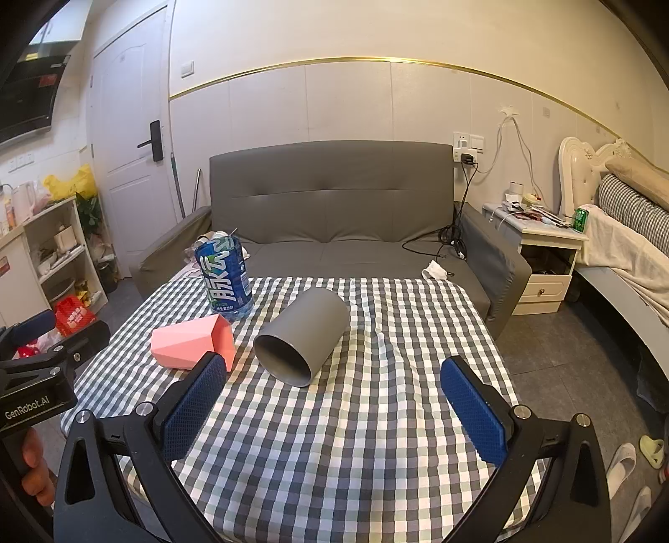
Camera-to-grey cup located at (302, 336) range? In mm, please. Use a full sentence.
The grey cup located at (302, 336) has a depth from the camera of 235 millimetres.
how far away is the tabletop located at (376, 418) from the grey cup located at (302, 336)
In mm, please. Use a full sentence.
A string stretched from the grey cup located at (302, 336) to the tabletop located at (376, 418) would measure 107 millimetres.
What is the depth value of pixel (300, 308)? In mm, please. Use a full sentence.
The distance from the camera to pixel (300, 308) comes out to 265 millimetres.
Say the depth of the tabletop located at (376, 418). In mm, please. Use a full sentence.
From the viewpoint of this photo, the tabletop located at (376, 418) is 218 millimetres away.
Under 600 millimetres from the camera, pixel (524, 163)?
no
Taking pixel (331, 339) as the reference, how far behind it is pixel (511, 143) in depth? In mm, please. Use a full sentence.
Measured from the camera, pixel (511, 143) sits behind pixel (331, 339) by 682 millimetres.
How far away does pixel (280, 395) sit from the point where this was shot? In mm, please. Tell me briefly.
The distance from the camera to pixel (280, 395) is 245 millimetres.
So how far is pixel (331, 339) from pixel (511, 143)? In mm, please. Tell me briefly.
Pixel (331, 339) and pixel (511, 143) are 1370 millimetres apart.
